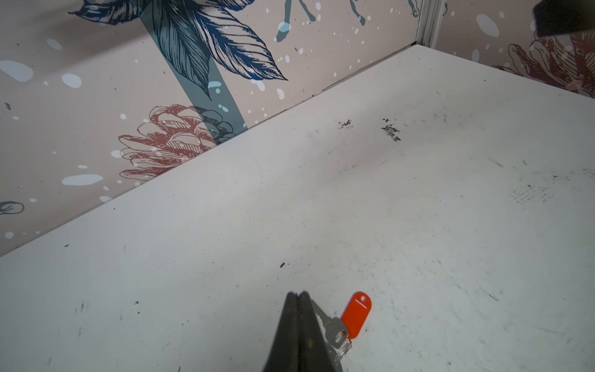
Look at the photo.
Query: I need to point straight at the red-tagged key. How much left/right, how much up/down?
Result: 7.4 cm right, 14.4 cm down
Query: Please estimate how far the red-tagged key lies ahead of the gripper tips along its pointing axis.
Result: 9.2 cm
